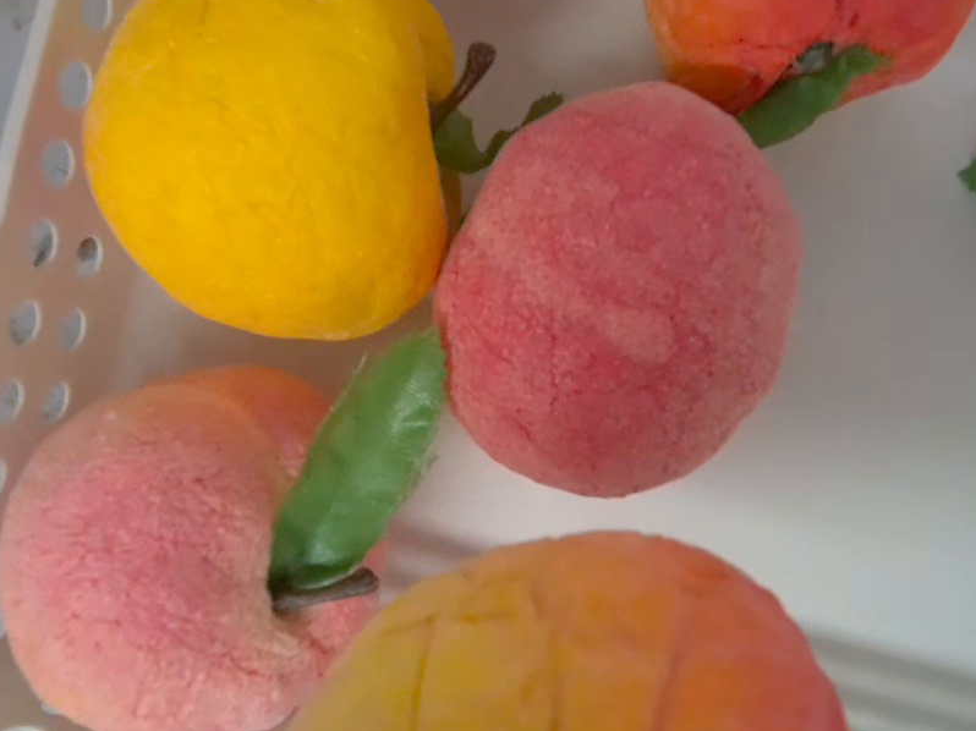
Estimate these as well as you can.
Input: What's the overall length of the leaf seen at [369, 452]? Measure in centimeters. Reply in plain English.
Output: The estimate for the length of the leaf seen at [369, 452] is 5.0 cm.
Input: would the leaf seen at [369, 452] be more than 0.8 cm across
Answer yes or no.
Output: yes
